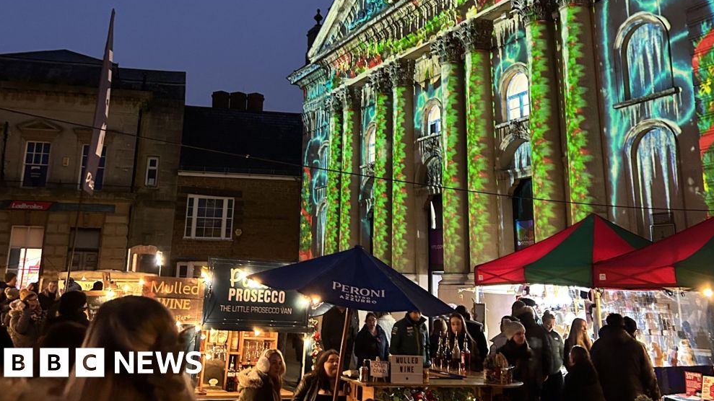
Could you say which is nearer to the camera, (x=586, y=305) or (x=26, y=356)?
(x=26, y=356)

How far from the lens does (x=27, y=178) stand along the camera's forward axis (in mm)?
25099

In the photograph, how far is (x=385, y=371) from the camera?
6824 mm

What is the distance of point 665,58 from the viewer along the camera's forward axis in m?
13.7

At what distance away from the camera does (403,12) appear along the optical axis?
73.7ft

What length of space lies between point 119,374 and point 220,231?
2765 centimetres

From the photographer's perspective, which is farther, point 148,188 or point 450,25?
point 148,188

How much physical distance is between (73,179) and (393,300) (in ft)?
78.2

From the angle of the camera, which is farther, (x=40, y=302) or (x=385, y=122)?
(x=385, y=122)

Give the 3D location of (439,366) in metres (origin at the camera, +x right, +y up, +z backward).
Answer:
(1.37, -2.76, -8.73)

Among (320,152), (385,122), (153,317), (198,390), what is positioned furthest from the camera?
(320,152)

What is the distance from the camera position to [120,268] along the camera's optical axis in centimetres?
2445

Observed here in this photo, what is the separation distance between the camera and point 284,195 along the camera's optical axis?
30153mm

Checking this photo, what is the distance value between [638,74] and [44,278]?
24713mm

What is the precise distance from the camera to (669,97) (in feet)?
44.3

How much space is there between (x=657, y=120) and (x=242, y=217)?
69.1 feet

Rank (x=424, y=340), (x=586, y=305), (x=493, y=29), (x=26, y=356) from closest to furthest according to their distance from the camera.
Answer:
(x=26, y=356) < (x=424, y=340) < (x=586, y=305) < (x=493, y=29)

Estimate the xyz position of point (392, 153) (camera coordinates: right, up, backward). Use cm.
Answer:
(159, 209, -2351)

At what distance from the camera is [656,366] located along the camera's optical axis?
11102mm

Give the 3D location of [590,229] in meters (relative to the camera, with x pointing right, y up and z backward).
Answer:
(4.67, -0.58, -10.46)

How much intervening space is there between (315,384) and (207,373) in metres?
1.78

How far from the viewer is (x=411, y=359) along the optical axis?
6.87 metres

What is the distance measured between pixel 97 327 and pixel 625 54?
16.0 meters
